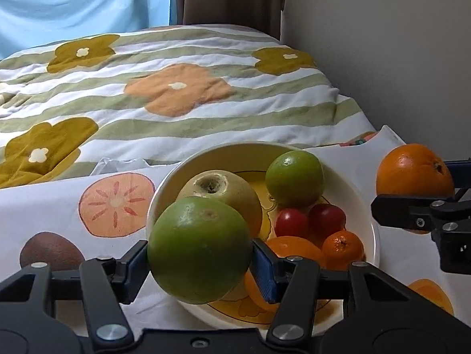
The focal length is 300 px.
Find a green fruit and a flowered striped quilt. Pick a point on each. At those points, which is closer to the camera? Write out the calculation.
Green fruit: pixel (199, 243), depth ≈ 11.9 cm
Flowered striped quilt: pixel (161, 95), depth ≈ 76.5 cm
Depths: 11.9 < 76.5
Closer to the camera: green fruit
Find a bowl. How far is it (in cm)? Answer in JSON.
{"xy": [248, 160], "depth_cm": 30.6}
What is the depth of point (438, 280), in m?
0.218
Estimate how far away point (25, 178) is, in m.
0.573
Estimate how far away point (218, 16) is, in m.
1.273
